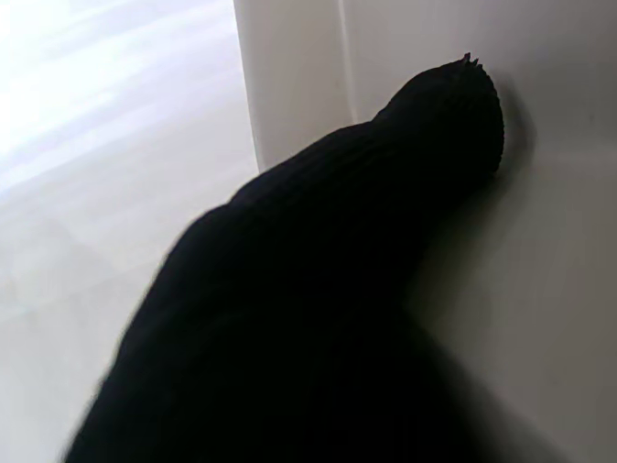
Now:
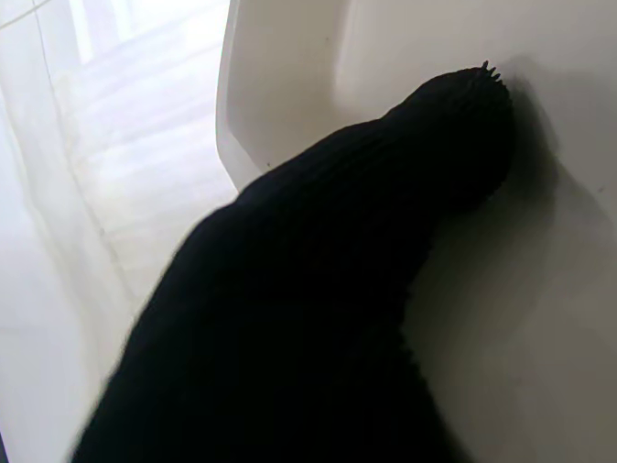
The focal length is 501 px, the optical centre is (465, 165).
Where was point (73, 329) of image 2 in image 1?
out of view
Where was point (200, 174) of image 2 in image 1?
out of view
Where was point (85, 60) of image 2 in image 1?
out of view
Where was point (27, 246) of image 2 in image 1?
out of view
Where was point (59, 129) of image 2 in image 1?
out of view
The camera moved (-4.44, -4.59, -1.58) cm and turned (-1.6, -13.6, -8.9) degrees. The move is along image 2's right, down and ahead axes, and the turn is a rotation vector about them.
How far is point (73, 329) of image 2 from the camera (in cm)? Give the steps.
Match in image 1: out of view, so can't triangulate
Depth by eye ≈ 52.3 cm
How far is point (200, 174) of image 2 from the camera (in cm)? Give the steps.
Match in image 1: out of view, so can't triangulate
Depth by eye ≈ 40.8 cm
